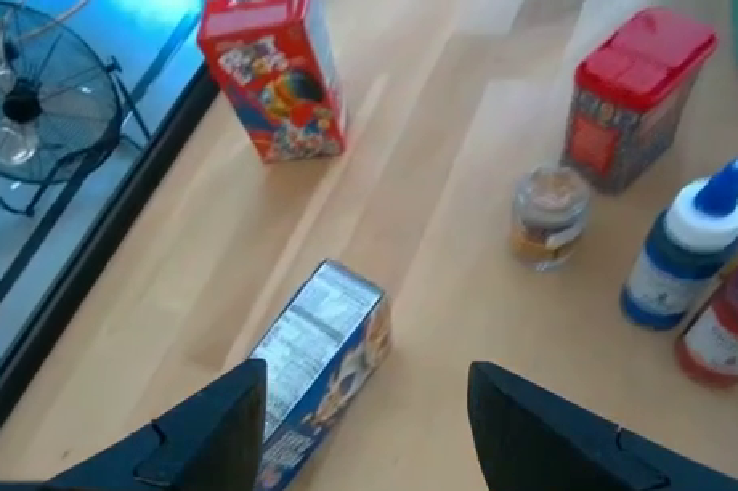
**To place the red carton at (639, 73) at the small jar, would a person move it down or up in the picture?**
down

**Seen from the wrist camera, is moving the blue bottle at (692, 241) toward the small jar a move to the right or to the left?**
left

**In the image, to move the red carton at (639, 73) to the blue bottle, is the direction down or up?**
down

